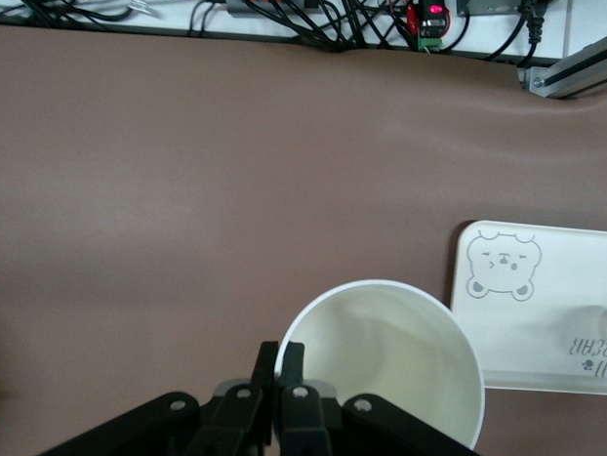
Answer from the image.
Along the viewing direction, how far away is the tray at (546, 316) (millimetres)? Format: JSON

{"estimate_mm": 505}

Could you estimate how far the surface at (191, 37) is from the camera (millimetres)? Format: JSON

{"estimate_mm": 480}

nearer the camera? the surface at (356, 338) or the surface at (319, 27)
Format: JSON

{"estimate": "surface at (356, 338)"}

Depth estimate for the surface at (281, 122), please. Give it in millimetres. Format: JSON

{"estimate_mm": 477}

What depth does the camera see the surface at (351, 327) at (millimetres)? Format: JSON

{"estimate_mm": 204}

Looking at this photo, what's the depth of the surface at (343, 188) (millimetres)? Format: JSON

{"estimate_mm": 485}

